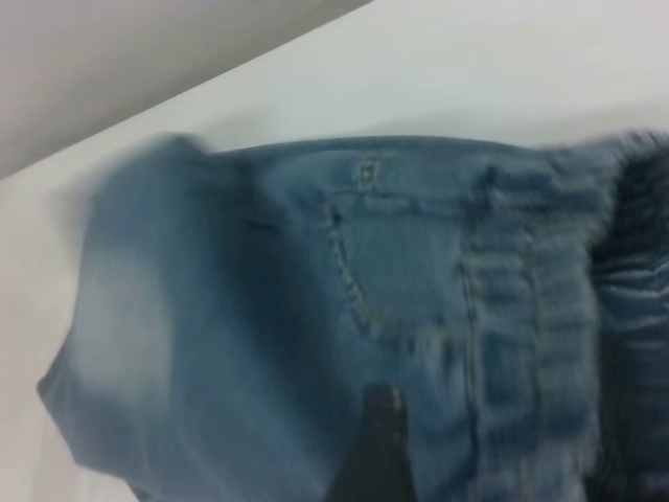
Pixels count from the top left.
**Question:** If you measured straight from the surface at <377, 23> to the surface at <30, 189> with a ruler, what would you get?
**Answer:** 51.8 cm

**Question:** Find the distance between the surface at <401, 51> and the camera.
**Answer:** 37.2 cm

**Question:** Estimate the camera's range to the surface at <129, 111>.
**Answer:** 69.1 cm

**Question:** How far does the surface at <30, 189> lie from the point of view of this shot?
**Answer:** 74.5 cm

**Question:** How far off is the surface at <351, 52> from whoever took this picture?
**Answer:** 40.6 cm

